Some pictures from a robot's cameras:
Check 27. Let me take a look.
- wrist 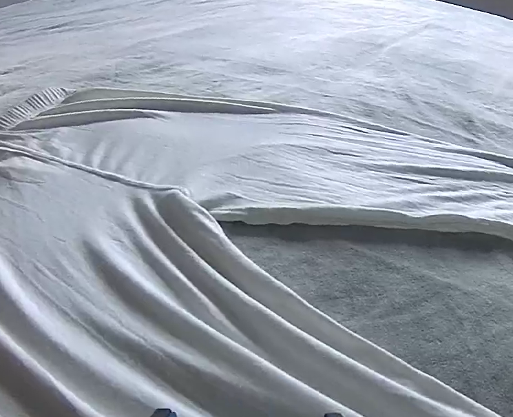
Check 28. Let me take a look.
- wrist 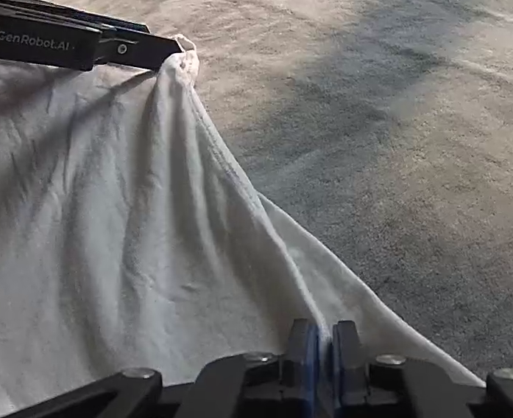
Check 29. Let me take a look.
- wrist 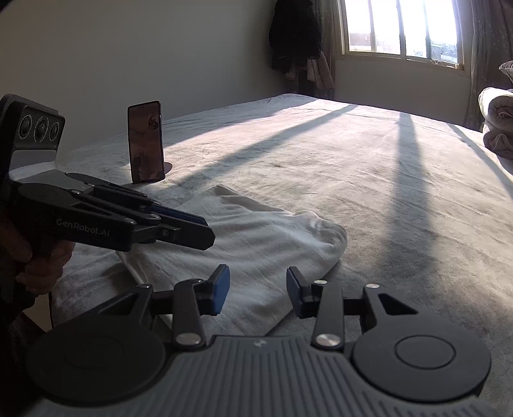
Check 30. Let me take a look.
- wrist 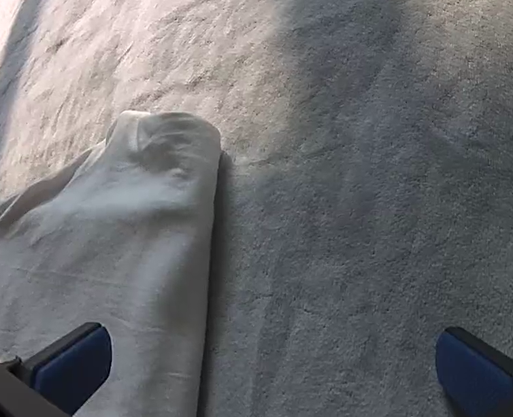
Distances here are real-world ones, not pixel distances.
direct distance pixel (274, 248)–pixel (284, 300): 0.8 in
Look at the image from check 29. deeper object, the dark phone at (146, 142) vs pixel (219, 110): Pixel (219, 110)
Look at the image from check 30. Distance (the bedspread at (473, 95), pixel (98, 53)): 10.8 in
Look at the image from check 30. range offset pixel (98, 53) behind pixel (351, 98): 5.9 in
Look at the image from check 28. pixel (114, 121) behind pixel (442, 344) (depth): 4.0 in
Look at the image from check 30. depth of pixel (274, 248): 7.6 in
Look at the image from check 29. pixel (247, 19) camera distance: 71.9 in
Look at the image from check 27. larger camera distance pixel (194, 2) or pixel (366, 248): Pixel (194, 2)
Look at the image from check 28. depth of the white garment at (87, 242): 8.1 in
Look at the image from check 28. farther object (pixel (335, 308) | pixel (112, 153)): Pixel (112, 153)
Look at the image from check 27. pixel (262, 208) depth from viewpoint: 11.6 in
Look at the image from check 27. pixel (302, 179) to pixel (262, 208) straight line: 2.2 in
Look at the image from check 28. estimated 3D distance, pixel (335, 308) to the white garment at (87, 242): 4.1 in
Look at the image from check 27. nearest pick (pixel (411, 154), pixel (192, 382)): Pixel (192, 382)
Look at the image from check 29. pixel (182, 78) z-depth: 64.1 in
